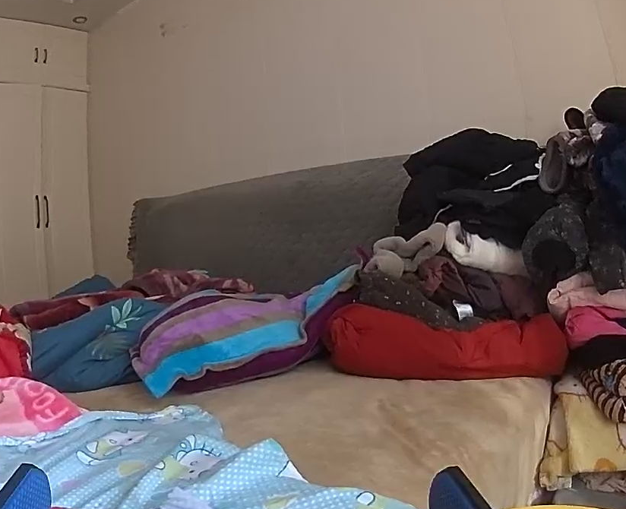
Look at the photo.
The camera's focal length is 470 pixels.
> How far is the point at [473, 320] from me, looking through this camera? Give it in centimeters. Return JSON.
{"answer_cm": 94.6}
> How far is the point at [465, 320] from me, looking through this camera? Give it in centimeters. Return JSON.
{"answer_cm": 95.6}
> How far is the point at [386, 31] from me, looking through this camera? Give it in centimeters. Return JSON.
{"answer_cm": 184.9}
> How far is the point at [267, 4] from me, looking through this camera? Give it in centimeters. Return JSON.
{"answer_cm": 216.8}
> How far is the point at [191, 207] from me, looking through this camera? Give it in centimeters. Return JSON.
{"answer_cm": 222.2}
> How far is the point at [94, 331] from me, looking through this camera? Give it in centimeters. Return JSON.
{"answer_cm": 96.4}
